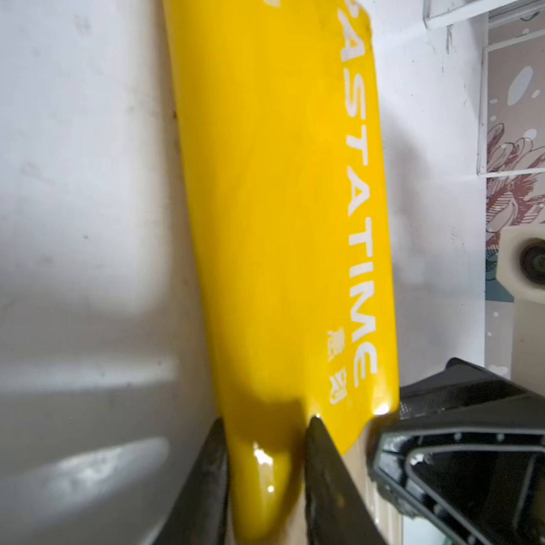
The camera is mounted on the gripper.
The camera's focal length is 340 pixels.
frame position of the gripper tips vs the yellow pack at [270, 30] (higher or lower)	lower
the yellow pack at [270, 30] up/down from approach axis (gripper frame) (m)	up: 0.094
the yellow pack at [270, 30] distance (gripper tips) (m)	0.102
